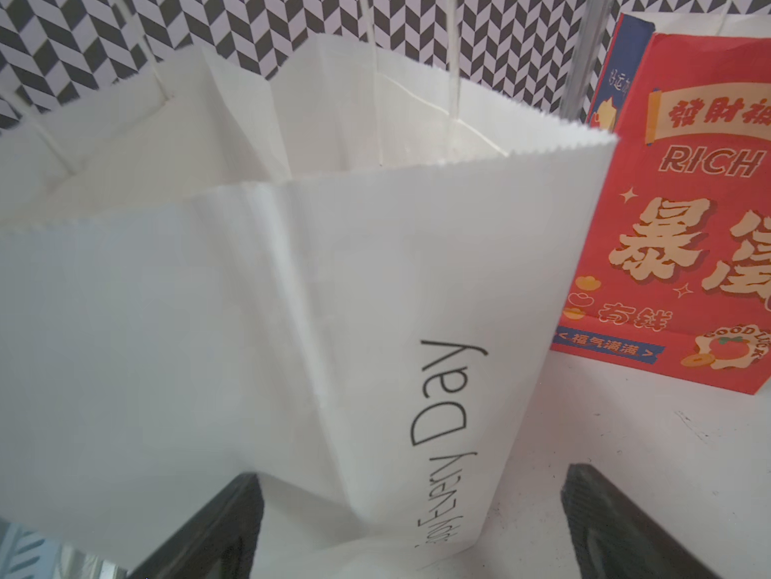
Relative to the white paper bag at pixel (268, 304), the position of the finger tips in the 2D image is lower.
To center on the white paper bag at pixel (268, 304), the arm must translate left.
